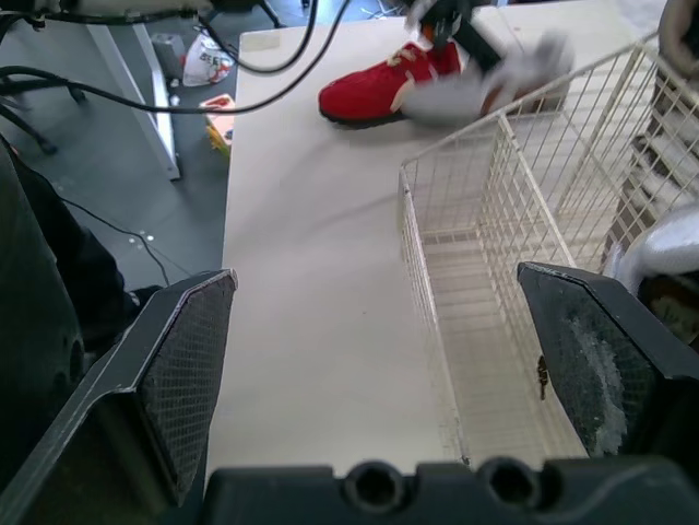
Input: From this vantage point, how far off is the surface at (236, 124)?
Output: 0.502 m
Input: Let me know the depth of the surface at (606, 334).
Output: 0.070 m
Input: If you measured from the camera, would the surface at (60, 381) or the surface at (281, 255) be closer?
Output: the surface at (60, 381)
